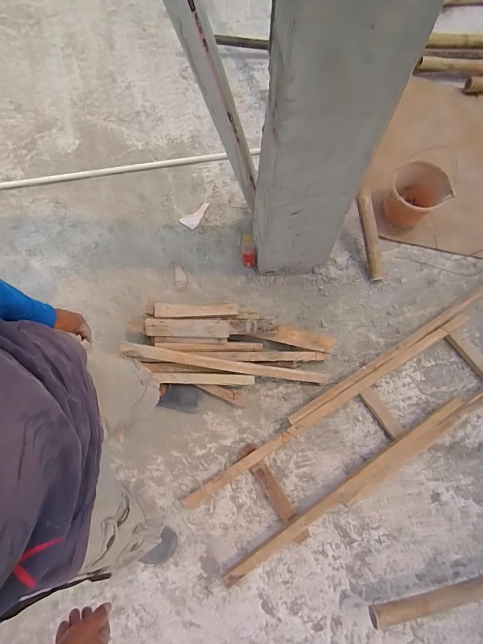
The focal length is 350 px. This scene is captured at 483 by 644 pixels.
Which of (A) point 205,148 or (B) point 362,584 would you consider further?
(A) point 205,148

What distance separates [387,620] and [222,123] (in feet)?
4.896

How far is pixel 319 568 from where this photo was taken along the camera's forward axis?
3.746 ft

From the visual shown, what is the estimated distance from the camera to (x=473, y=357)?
56.37 inches

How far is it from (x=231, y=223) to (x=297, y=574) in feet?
4.637

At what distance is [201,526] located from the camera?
1.165 metres

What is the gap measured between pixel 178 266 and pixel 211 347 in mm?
451

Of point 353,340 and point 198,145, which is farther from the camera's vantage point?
point 198,145

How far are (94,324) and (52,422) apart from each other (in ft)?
3.839

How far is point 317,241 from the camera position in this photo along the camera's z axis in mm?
1322

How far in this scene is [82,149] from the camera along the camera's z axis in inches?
67.59

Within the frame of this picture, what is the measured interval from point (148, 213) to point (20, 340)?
1.363 metres

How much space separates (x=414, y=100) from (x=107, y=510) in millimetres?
2185

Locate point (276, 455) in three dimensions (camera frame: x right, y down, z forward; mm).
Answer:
(129, 488, 1273)

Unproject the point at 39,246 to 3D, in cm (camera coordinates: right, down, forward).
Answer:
(-90.3, -34.0, 155.4)

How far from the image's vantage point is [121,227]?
64.29 inches

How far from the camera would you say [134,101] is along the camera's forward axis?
1932 millimetres

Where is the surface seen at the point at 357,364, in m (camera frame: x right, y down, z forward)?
(0.468, 0.173, 1.400)

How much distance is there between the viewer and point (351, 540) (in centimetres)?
117.9

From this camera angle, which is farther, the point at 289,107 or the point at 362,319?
the point at 362,319

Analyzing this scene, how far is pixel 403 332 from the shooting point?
1.465m

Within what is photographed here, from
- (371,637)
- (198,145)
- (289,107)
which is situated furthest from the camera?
(198,145)

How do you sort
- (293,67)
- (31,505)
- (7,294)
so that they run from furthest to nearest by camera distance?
(293,67)
(7,294)
(31,505)
